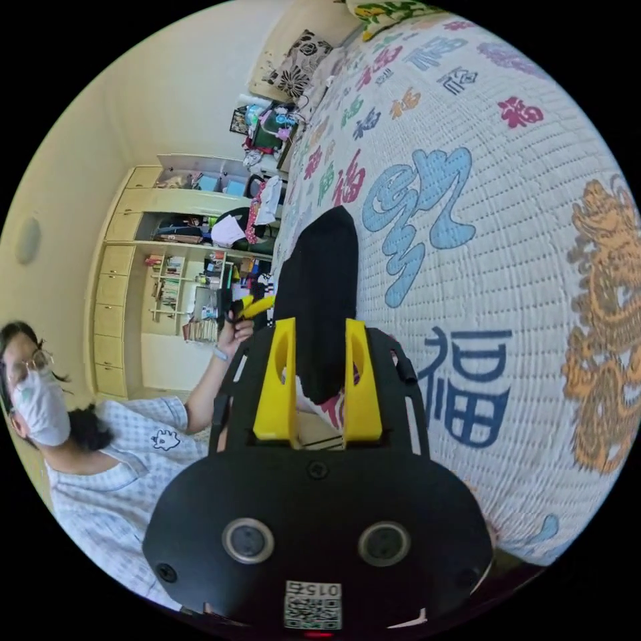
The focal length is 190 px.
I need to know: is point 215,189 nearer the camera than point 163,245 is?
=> no
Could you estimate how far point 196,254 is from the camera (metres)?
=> Around 2.35 metres.
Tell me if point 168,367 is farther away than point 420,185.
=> yes
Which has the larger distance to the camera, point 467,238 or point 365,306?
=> Point 365,306, I'd say.
